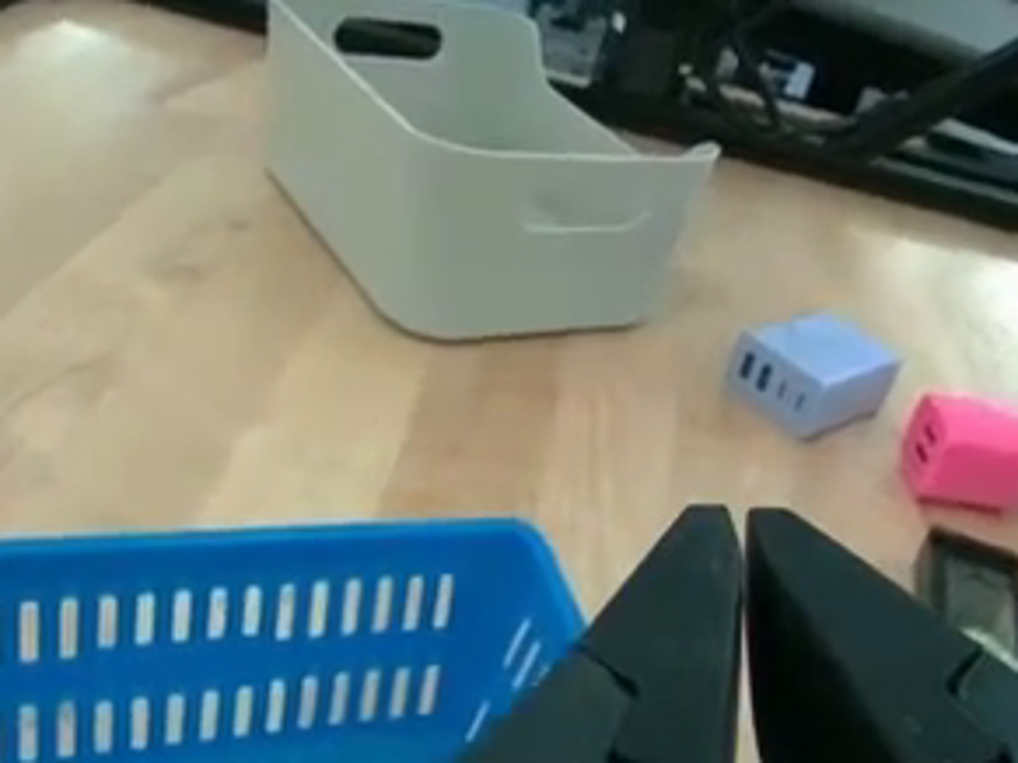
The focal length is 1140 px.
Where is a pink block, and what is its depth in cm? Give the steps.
Pixel: (967, 439)
Opposite edges: (964, 502), (978, 401)
Size in pixels = √((978 - 964)² + (502 - 401)²) = 102 px
Physical size ≈ 3.8 cm
Depth = focal length · physical size / size in pixels = 1140 · 3.8 / 102 = 42.5 cm
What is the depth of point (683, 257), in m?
0.576
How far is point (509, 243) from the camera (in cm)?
42.9
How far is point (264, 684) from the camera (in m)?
0.252
